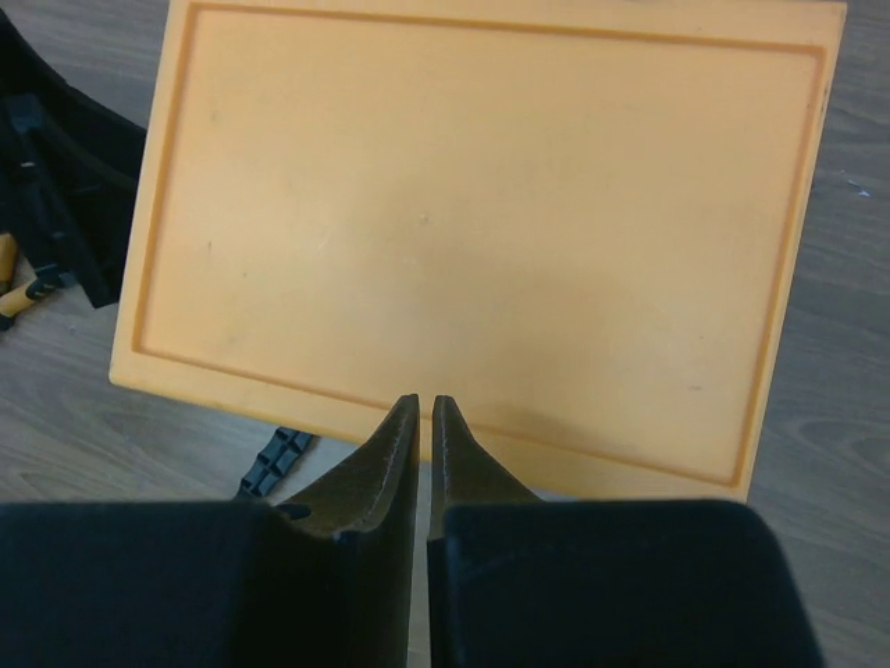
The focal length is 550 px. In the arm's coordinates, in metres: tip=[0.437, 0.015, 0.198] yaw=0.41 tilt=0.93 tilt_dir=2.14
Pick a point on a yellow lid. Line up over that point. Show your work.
Yellow lid: at (487, 209)
Spot straight below the gripper: (452, 399)
Error right in the picture ≈ 0.012 m
Error up in the picture ≈ 0.063 m
Picture right, in the arm's axes = (cos(yaw), sin(yaw)) = (cos(0.41), sin(0.41)) = (0.917, 0.399)
Picture up, in the arm's axes = (-sin(yaw), cos(yaw)) = (-0.399, 0.917)
Move = error right × picture right + error up × picture up = 0.012 × (0.917, 0.399) + 0.063 × (-0.399, 0.917) = (-0.014, 0.063) m
Goal = tip + move = (0.437, 0.015) + (-0.014, 0.063) = (0.423, 0.078) m
Length of the move = √((-0.014)² + 0.063²) = 0.065 m
Lined up before moving (within 0.02 m)? 0.065 ≥ 0.02, so no
